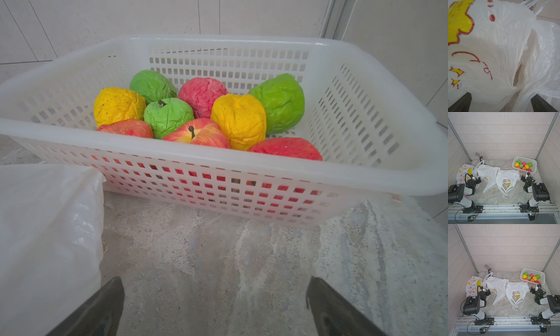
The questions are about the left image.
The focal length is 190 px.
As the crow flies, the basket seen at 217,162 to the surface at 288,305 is 0.12 m.
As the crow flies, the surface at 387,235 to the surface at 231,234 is 0.15 m.
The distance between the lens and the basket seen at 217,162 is 0.11 m.
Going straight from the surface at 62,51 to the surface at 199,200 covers 0.40 m.
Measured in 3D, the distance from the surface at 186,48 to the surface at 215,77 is 0.06 m.
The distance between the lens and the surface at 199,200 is 0.18 m.
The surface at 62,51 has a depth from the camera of 0.34 m.
